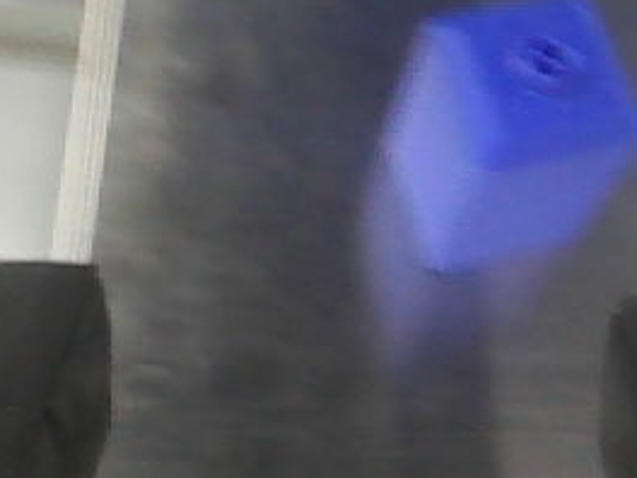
Please tell me whether point [319, 22] or point [143, 416] is farther from the camera. point [319, 22]
Can you tell how far point [329, 382] is from the camera? I need it in m. No need to be exact. Number only. 0.32
Tell me the distance between point [367, 462] and point [319, 22]. I need it in m. No need to be exact. Number only. 0.13
Work out which of point [6, 230] and point [399, 184] is closer to the camera. point [399, 184]
Tell me the distance from the camera to point [334, 322]. I need it in m. No need to be exact. Number only. 0.33
What's the spatial distance between point [334, 322] and point [6, 230]? I need it in m. No need to be exact. Number only. 0.84
What's the camera's distance to point [367, 462]? I need it in m. No need to be exact. Number only. 0.31
